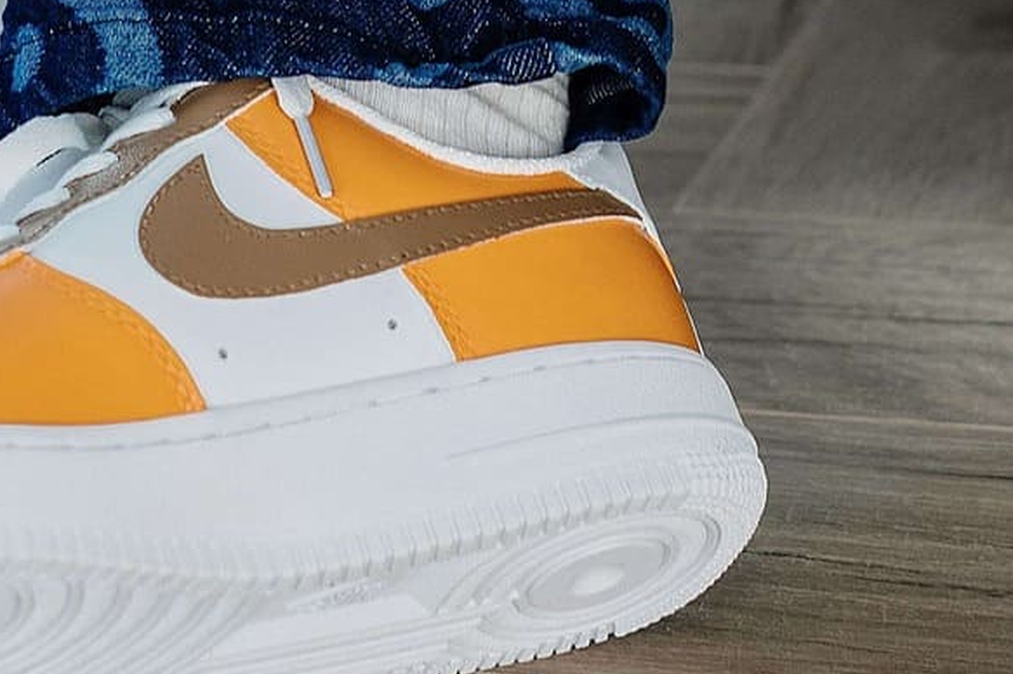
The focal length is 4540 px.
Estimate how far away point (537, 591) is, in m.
1.049
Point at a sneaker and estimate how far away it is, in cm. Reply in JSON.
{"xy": [127, 468], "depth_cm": 99.1}
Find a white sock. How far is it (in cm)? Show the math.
Pixel: (471, 113)
Edge pixels: (318, 85), (569, 127)
Size in the image = sqrt((569 - 318)**2 + (127 - 85)**2) = 254 px
Physical size ~ 6.0 cm
Distance from the camera = focal length * physical size / size in the image = 4540 * 6.0 / 254 = 107.2 cm
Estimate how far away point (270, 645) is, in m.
1.026
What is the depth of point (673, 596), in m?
1.067
